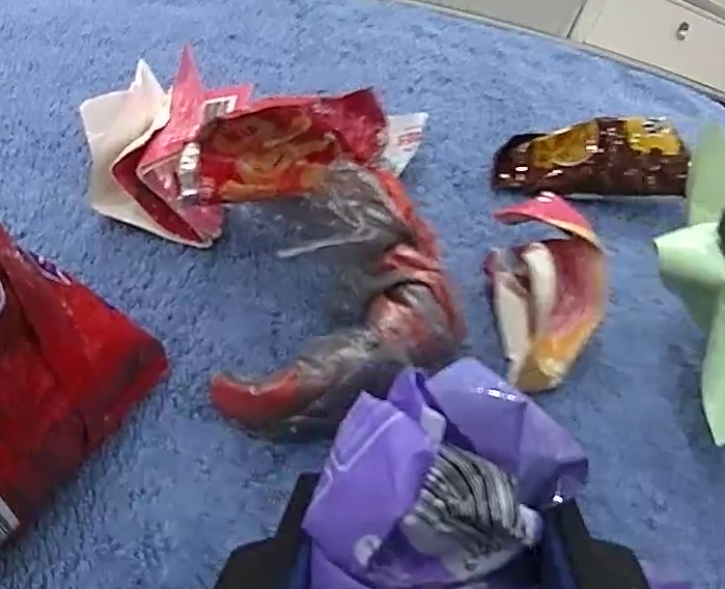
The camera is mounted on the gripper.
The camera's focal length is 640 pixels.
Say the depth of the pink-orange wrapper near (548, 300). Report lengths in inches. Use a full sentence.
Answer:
Seen from the camera, the pink-orange wrapper near (548, 300) lies at a depth of 6.8in.
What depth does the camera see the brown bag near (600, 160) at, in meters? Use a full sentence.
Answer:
Measured from the camera, the brown bag near (600, 160) is 0.244m away.
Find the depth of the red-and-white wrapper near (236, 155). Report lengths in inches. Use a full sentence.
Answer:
The distance from the camera to the red-and-white wrapper near (236, 155) is 6.6in.
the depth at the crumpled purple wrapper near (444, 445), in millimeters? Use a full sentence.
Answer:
The crumpled purple wrapper near (444, 445) sits 94mm from the camera.
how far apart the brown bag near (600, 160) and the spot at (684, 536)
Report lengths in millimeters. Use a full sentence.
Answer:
In the real scene, the brown bag near (600, 160) and the spot at (684, 536) are separated by 155mm, point to point.
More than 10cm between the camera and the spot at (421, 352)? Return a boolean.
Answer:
true
